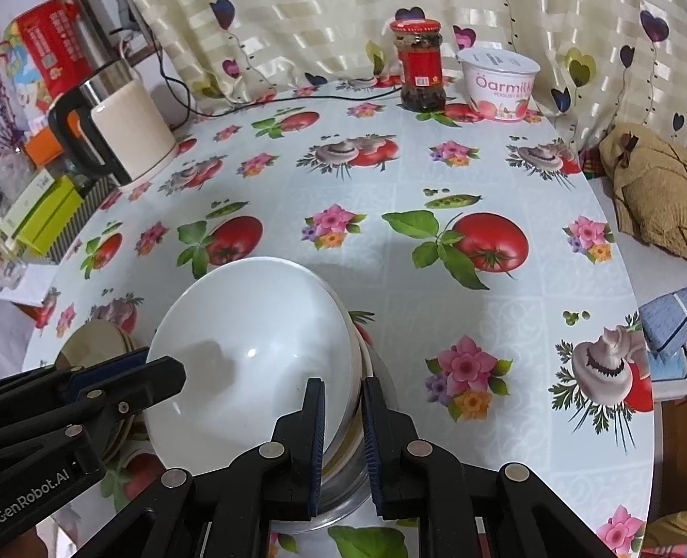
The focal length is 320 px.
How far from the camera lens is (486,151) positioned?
1.053 feet

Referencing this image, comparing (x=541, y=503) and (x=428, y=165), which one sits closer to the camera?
(x=541, y=503)

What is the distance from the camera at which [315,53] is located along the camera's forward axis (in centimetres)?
45.3

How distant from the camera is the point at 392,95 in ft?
1.482

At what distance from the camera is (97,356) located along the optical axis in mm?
235

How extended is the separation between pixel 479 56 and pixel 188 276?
0.458m

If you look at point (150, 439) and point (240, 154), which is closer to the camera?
point (150, 439)

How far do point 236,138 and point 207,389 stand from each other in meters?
0.441

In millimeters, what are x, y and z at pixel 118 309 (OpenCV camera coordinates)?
(-258, 30, 297)

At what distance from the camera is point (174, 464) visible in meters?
0.113

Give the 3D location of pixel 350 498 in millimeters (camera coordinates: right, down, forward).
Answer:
(4, 110, 133)

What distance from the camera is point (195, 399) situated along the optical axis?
0.150 meters

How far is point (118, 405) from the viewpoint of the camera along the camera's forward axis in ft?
0.315

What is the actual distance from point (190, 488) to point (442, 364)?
6.81 inches

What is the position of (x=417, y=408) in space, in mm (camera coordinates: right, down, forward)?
(47, 81, 184)

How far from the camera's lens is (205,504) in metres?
0.057

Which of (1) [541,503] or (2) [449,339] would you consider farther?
(2) [449,339]

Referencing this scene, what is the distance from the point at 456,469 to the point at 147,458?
250 millimetres

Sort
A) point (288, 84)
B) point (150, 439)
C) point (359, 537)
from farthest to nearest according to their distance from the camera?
point (288, 84) > point (359, 537) > point (150, 439)

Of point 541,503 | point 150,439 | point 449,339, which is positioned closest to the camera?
point 541,503

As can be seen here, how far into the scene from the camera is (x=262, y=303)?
0.524ft

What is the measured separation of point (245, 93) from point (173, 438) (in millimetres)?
647

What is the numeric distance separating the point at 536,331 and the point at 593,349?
5.1 cm
